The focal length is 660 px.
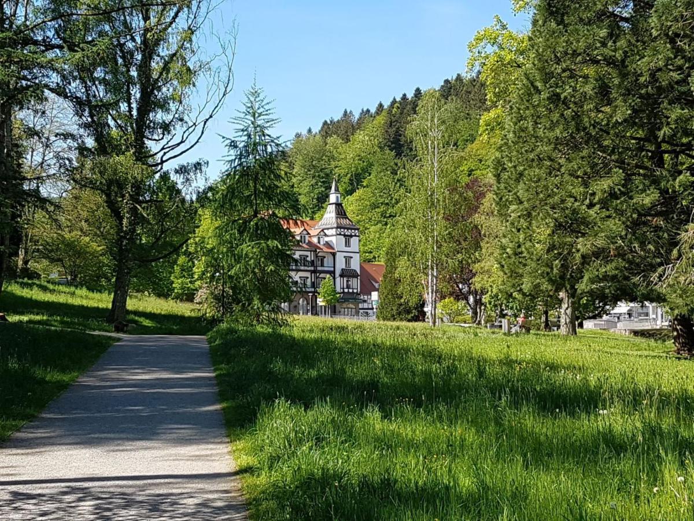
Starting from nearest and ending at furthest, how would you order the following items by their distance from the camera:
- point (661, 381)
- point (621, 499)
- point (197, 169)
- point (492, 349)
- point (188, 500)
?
point (621, 499), point (188, 500), point (661, 381), point (492, 349), point (197, 169)

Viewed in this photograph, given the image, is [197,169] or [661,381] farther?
[197,169]

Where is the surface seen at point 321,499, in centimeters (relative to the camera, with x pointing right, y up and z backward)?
(-17, -159, -438)

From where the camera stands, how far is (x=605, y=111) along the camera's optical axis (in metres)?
19.6

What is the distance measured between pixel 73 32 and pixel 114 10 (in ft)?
8.20

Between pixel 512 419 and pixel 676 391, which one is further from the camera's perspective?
pixel 676 391

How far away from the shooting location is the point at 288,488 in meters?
4.84

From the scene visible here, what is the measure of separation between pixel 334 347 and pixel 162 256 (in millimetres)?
14683

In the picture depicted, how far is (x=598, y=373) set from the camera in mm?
10828

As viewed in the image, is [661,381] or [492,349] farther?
[492,349]

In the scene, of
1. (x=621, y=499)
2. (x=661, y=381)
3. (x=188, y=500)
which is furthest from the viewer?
(x=661, y=381)

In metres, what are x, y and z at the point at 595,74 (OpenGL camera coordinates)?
(7.79, 5.82, -20.53)

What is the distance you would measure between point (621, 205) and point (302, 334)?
988 cm

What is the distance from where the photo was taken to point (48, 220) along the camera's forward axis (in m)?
17.8

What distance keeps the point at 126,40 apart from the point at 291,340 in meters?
14.9

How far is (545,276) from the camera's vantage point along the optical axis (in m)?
23.3

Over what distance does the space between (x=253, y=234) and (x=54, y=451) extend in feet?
51.4

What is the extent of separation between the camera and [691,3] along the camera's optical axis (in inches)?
683

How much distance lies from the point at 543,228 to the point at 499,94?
11.9m

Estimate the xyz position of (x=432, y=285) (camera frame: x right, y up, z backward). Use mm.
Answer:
(5450, -1570, -41906)

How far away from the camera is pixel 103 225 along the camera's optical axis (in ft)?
94.6

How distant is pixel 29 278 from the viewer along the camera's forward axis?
4034cm

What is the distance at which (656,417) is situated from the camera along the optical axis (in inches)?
247
